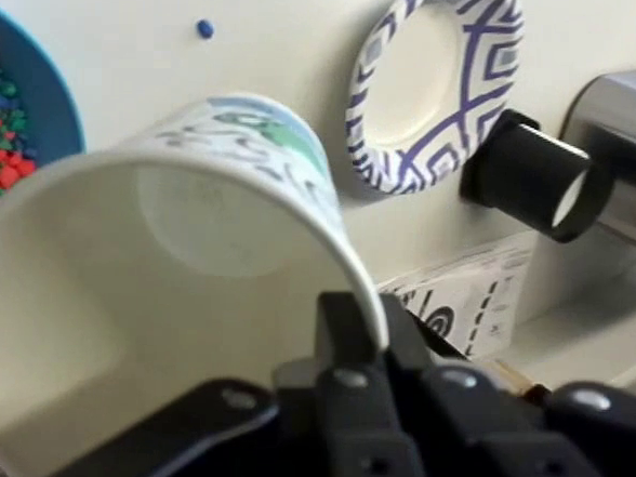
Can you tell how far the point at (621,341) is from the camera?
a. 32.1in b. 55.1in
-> a. 32.1in
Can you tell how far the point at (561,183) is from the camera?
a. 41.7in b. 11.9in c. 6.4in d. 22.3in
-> d. 22.3in
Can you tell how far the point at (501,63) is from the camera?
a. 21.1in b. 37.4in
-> a. 21.1in
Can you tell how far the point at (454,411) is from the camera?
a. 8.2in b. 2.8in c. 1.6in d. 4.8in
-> d. 4.8in
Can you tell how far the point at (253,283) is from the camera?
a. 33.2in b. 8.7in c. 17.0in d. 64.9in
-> b. 8.7in
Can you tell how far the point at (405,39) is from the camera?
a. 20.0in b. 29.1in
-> a. 20.0in
